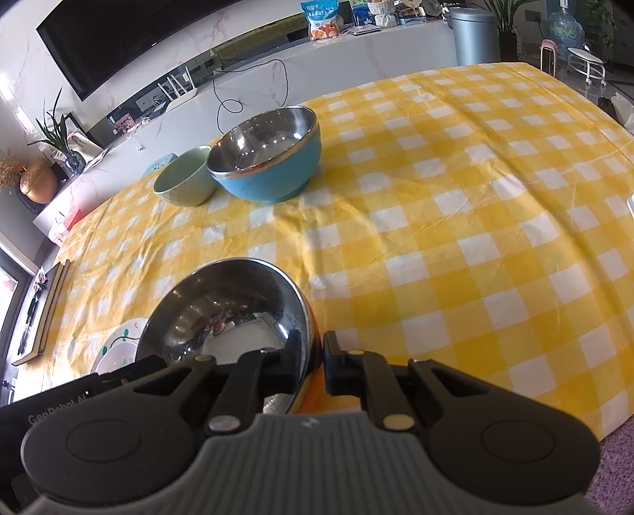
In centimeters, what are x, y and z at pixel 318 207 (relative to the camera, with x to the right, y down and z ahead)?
(0.7, -6.3, 31.4)

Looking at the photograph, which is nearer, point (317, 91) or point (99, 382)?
point (99, 382)

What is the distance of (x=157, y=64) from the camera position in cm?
130.6

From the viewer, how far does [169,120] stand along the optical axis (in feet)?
4.544

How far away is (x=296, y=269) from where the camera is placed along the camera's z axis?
10.80 inches

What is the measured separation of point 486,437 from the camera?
0.046 meters

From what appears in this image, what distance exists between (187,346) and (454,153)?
33.2 centimetres

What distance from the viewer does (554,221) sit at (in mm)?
205

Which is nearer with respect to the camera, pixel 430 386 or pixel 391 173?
pixel 430 386

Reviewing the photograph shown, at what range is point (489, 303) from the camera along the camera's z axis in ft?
0.643

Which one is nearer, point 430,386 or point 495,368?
point 430,386

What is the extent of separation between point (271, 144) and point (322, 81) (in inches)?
51.68

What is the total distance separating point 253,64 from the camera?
132.9cm

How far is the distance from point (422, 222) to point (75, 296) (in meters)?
0.544

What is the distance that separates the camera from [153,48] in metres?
1.210

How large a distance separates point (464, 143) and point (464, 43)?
1.370 m

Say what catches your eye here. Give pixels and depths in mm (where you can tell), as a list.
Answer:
- blue steel-lined bowl (269, 158)
- tablecloth (476, 222): 240 mm
- pale green bowl (184, 180)

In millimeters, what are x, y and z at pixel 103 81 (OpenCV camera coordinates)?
(-1272, -1129, 1194)
